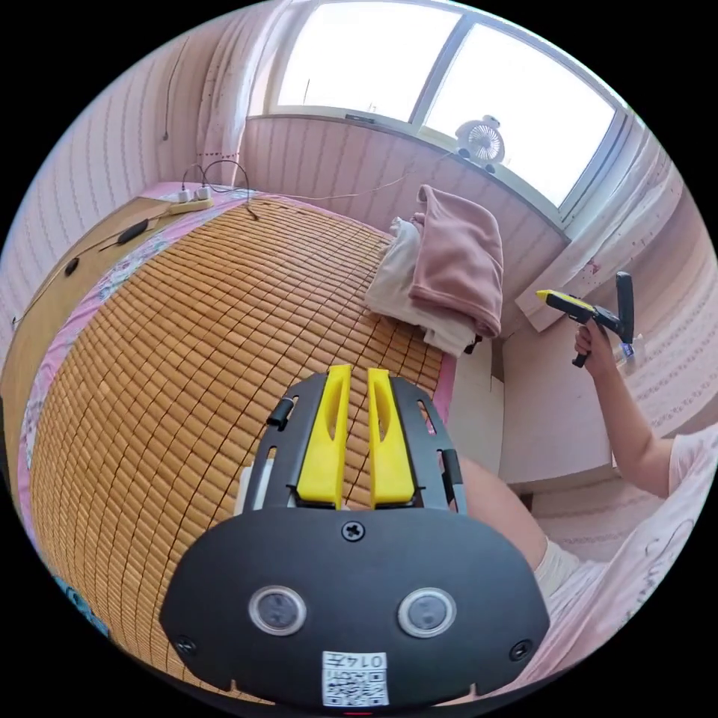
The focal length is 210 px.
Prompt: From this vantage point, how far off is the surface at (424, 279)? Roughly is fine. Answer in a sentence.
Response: The depth is 38 cm.

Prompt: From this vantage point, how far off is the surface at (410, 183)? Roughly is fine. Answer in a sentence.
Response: The depth is 97 cm.

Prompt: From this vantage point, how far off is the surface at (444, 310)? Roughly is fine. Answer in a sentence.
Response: The depth is 40 cm.

